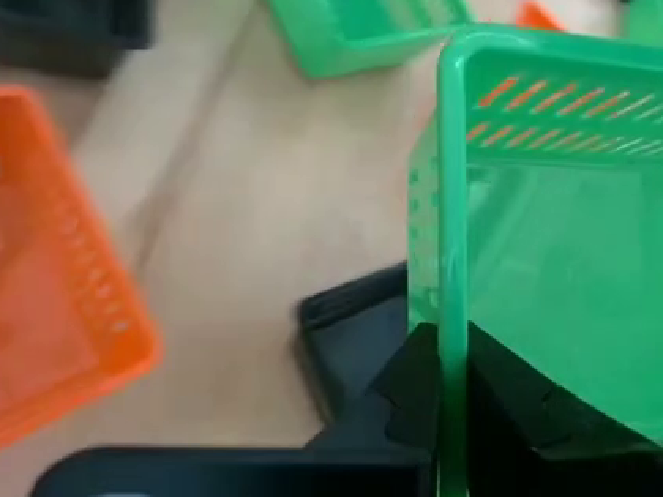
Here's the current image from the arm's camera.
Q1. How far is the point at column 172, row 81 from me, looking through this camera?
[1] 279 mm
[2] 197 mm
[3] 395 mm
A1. 1

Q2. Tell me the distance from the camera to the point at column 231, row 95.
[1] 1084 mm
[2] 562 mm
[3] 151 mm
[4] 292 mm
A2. 4

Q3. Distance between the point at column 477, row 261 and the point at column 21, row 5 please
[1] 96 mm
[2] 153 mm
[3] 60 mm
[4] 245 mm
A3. 4

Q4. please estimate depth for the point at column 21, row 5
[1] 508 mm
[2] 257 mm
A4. 2

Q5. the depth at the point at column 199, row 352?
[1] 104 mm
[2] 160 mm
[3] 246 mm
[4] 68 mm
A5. 3

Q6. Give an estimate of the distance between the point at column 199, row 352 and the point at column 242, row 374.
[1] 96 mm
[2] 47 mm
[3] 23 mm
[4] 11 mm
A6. 3

